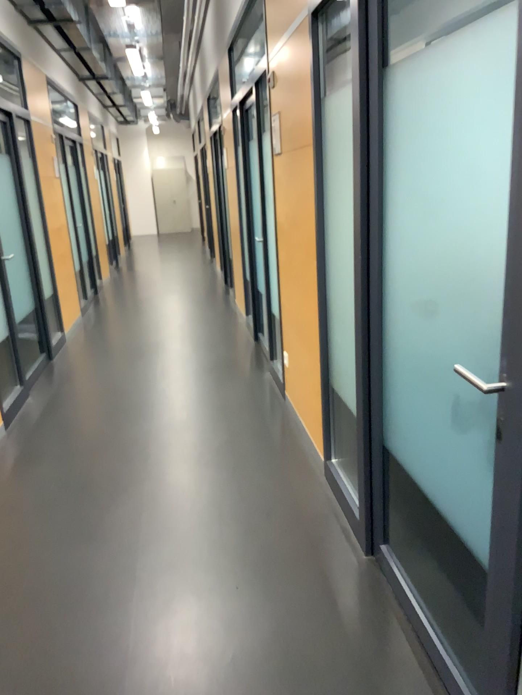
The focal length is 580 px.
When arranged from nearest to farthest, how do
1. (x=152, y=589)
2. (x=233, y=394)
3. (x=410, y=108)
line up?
(x=410, y=108), (x=152, y=589), (x=233, y=394)

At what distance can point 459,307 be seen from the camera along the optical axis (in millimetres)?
1379

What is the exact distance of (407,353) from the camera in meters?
1.77

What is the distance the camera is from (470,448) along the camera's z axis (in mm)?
1401

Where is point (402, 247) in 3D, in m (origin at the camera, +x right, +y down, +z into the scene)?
(0.42, -0.28, 1.74)

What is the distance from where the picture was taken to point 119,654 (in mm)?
1857

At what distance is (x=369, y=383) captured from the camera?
2.14 metres

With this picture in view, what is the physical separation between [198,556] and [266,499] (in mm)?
487

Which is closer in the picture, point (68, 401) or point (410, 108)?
point (410, 108)

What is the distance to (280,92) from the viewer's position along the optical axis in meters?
3.19

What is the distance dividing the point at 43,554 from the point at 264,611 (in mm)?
980

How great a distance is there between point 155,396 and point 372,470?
2.11 metres

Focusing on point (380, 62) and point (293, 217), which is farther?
point (293, 217)

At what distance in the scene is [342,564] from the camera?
2.21 meters

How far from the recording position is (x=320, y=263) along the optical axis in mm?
2781

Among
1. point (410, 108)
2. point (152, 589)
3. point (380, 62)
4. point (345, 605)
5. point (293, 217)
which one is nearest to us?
point (410, 108)

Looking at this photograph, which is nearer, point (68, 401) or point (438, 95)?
point (438, 95)

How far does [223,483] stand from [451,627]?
1.31 metres

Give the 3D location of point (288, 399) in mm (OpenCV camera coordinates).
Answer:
(171, 357, 3506)

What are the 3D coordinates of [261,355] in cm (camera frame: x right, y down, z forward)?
(1, 12, 457)

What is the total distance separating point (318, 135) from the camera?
2.48 meters

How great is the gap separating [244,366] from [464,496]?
3.17m

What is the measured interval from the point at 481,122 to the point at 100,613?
1.92 meters
